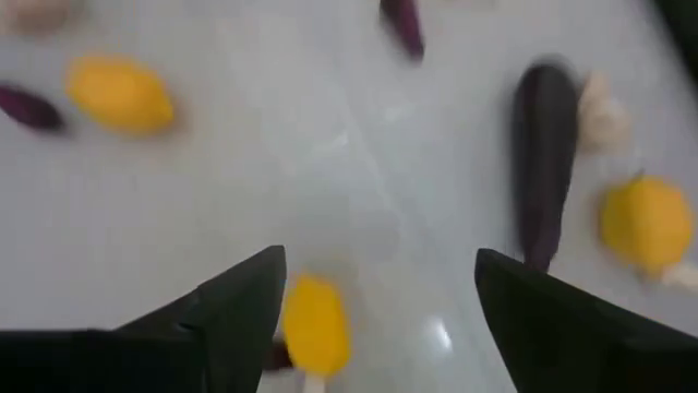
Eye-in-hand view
> How far apart are the jaw tips and the long eggplant? Tell me briefly.
Close to 7.7 inches.
> Gripper needs to go left or right to reach the garlic bulb? Tell me briefly.
Pretty sure it's right.
> What vertical offset, in the gripper frame, lies between the garlic bulb and the gripper's approach axis? Tell me briefly.
It's 1.1 inches up.
> I'm trying to aim at the yellow fruit — tell me the sideways and up/down shift. Tell me briefly.
That's 1.3 inches left and 4.1 inches down.
